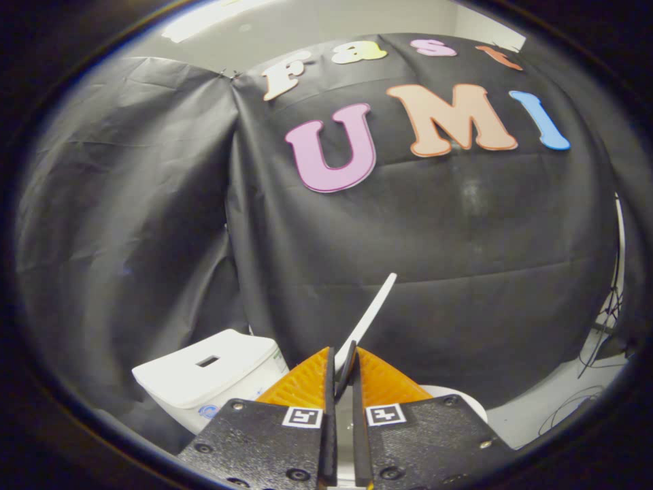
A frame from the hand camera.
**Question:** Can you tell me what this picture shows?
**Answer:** A fisheye view of a gripper with orange fingers holding a thin white object, with a white lidded container nearby and a black cloth behind it bearing colorful letters.

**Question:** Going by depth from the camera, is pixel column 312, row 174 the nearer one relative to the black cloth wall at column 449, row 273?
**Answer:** No.

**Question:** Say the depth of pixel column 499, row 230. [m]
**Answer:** Around 0.407 metres.

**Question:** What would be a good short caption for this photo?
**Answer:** Gripper facing a black lettered backdrop

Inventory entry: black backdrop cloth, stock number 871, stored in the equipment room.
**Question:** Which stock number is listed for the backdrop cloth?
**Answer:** Stock number 871

